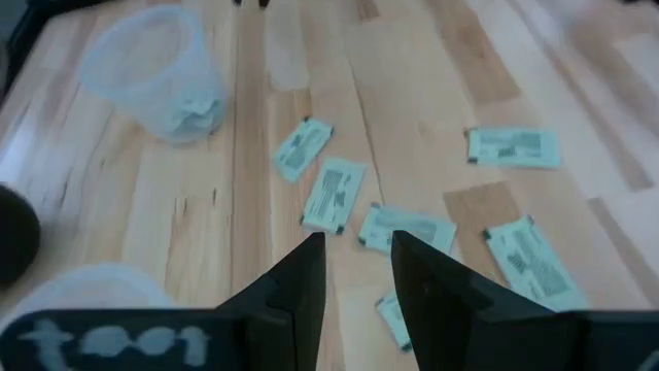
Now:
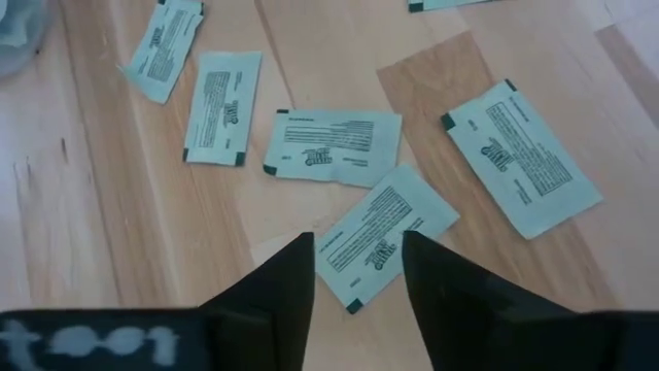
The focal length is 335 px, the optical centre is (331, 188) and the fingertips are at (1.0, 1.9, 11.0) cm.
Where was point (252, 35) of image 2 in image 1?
[362, 153]
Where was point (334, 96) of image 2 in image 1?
[412, 203]
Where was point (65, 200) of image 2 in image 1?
[206, 231]
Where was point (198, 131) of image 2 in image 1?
[314, 206]
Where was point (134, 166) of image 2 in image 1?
[262, 219]
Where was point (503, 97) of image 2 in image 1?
[524, 226]
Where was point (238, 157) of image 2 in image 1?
[339, 228]
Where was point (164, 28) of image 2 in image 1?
[303, 136]
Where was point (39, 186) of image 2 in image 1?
[190, 217]
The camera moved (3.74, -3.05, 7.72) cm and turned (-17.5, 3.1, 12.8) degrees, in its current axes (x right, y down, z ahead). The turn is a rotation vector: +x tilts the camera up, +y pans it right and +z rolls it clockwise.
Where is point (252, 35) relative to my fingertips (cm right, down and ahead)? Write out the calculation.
Match in image 1: (362, 153)
Lens distortion: small
Corrected for the turn = (362, 153) rotated by (17.5, -3.1, -12.8) degrees = (324, 39)
Shift in x = 324 - 252 = 72 px
Pixels from centre = 324 - 331 = -7 px
Depth = (focal length × move right - pixels from centre × move ahead) / shift = (335 × 3.74 - (-7) × 7.72) / 72 = (1252.9 - (-54.04)) / 72 = 1306.94 / 72 = 18.2 cm
Right of the camera = (x - centre x) × depth / focal length = (252 - 331) × 18.2 / 335 = -4.3 cm
Down from the camera = (y - centre y) × depth / focal length = (35 - 188) × 18.2 / 335 = -8.3 cm
From the fingertips = (right, down, depth) - fingertips = (-4.3, -8.3, 18.2) - (1.0, 1.9, 11.0) = (-5.3, -10.2, 7.2) cm
Would closing now pinch that exact spot? no
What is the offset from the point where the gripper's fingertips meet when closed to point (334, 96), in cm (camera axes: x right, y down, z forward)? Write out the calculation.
Match in image 1: (412, 203)
Lens distortion: small
Corrected for the turn = (412, 203) rotated by (17.5, -3.1, -12.8) degrees = (386, 83)
Shift in x = 386 - 334 = 52 px
Pixels from centre = 386 - 331 = 55 px
Depth = (focal length × move right - pixels from centre × move ahead) / shift = (335 × 3.74 - 55 × 7.72) / 52 = (1252.9 - 424.6) / 52 = 828.3 / 52 = 15.9 cm
Right of the camera = (x - centre x) × depth / focal length = (334 - 331) × 15.9 / 335 = 0.1 cm
Down from the camera = (y - centre y) × depth / focal length = (96 - 188) × 15.9 / 335 = -4.4 cm
From the fingertips = (right, down, depth) - fingertips = (0.1, -4.4, 15.9) - (1.0, 1.9, 11.0) = (-0.9, -6.3, 4.9) cm
Would closing now pinch that exact spot? no
